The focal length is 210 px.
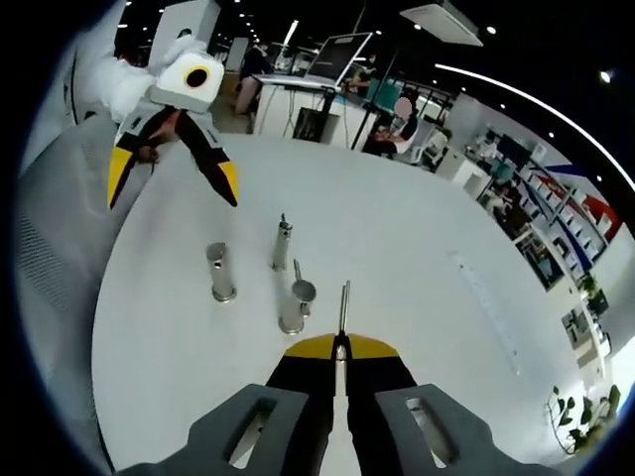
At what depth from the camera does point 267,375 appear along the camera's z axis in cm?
15.1

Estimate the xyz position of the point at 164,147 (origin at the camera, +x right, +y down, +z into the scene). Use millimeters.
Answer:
(-400, -230, 348)

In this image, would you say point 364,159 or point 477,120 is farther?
point 477,120

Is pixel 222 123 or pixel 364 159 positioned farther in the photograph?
pixel 222 123

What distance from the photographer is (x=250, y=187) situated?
0.33 m

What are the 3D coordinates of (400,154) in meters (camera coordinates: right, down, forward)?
(0.837, -1.065, 2.271)

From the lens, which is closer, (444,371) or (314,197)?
(444,371)

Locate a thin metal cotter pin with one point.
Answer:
(344, 302)

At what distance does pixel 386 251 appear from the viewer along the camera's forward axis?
1.063ft

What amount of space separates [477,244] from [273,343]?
1.849 ft

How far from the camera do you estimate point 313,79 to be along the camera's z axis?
650mm

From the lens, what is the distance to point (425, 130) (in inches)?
92.98

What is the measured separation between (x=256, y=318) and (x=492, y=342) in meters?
0.37

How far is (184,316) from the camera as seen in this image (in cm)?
15.8

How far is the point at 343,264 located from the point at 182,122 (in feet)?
0.90

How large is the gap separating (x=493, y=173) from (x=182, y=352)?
4325 mm

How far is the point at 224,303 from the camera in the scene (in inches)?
7.27

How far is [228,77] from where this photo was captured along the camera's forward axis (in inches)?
116.87
